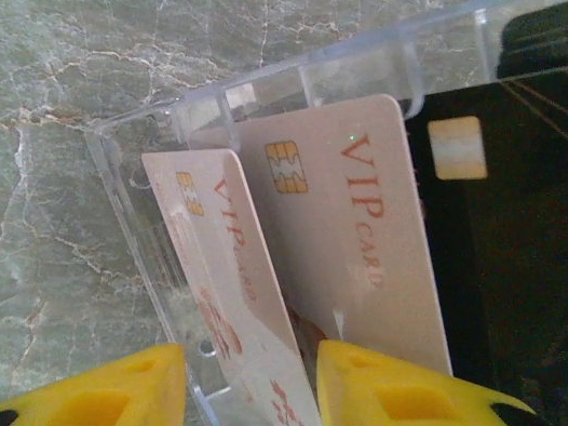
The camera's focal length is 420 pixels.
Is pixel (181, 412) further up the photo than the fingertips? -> no
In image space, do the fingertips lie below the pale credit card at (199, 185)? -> yes
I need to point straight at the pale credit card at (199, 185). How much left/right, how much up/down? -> 1.2 cm to the left; 3.2 cm up
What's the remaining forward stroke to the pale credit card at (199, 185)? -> 2.3 cm
